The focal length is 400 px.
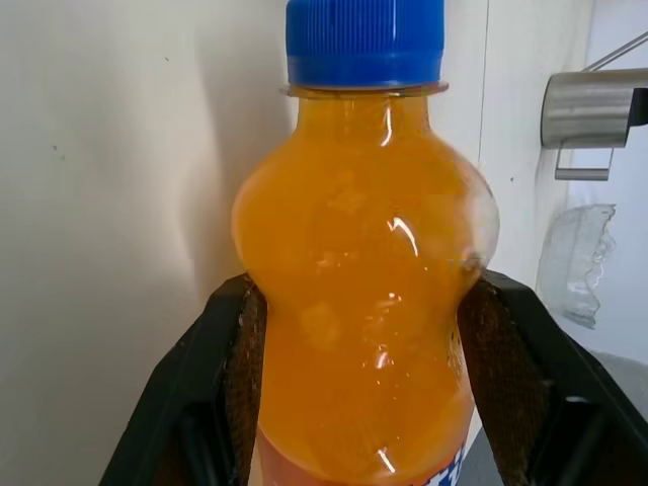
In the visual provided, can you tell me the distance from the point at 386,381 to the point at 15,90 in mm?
90

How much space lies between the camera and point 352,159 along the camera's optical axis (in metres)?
0.077

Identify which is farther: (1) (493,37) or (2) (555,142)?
(2) (555,142)

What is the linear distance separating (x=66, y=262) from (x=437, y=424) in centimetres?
8.9

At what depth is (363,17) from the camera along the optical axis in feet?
0.220

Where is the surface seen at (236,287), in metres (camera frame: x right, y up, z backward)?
(-0.018, -0.009, -0.088)

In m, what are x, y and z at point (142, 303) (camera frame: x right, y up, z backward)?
(-0.040, -0.014, -0.091)

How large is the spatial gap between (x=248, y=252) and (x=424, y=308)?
0.039 metres

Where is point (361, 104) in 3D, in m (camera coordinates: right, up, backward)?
(0.008, 0.026, -0.074)

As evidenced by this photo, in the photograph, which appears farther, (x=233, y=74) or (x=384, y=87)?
(x=233, y=74)

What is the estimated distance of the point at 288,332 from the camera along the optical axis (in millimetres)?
87

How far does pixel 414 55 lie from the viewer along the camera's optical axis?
0.231 feet

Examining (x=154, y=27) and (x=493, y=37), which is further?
(x=493, y=37)

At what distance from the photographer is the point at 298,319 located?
8.4cm

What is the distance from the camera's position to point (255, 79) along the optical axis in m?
0.110

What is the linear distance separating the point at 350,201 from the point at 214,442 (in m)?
0.047

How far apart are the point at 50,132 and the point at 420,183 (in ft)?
0.230

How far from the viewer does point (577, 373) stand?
62 mm

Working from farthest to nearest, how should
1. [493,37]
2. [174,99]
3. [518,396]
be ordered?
[493,37]
[174,99]
[518,396]

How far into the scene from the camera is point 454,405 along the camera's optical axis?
3.69 inches

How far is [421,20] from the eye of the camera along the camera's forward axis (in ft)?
0.228

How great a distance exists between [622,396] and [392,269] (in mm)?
40

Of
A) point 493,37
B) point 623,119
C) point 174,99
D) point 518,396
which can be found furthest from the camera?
point 623,119
